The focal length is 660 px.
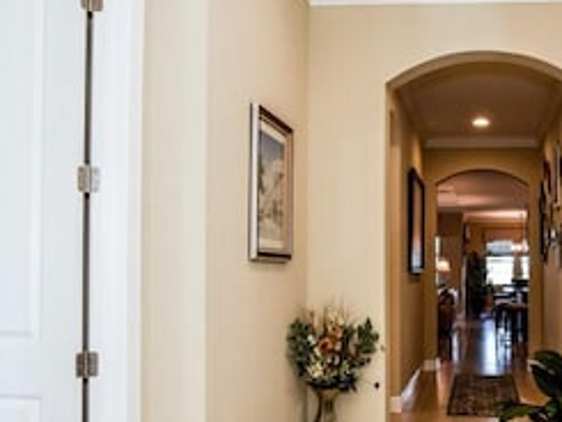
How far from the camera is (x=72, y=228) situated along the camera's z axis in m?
2.56

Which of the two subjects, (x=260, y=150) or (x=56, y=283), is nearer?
(x=56, y=283)

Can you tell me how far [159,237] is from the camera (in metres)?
2.72

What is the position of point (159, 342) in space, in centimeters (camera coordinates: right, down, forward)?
(-43, 51, 268)

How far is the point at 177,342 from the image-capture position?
2681 millimetres

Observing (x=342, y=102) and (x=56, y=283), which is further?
(x=342, y=102)

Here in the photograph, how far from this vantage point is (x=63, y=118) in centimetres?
259

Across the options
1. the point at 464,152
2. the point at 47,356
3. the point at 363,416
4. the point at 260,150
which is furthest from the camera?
the point at 464,152

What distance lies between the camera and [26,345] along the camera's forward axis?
2.53 m

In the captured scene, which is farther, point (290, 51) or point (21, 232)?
point (290, 51)

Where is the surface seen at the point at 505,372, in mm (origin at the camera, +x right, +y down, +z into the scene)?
(2978, 2164, 8306)

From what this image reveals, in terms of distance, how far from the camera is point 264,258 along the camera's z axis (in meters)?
3.28

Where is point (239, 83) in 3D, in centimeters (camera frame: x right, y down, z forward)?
(-15, -55, 309)

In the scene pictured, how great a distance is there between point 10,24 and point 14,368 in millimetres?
1191

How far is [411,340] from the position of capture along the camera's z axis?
718 centimetres

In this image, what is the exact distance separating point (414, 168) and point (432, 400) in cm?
248

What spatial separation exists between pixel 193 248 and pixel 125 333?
0.40 m

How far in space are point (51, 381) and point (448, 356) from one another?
8526mm

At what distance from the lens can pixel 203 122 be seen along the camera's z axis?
2735mm

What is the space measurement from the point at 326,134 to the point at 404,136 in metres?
2.35

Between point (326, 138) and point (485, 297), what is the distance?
1500cm

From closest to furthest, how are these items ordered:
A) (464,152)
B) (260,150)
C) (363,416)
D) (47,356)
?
(47,356)
(260,150)
(363,416)
(464,152)

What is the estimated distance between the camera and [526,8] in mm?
3826
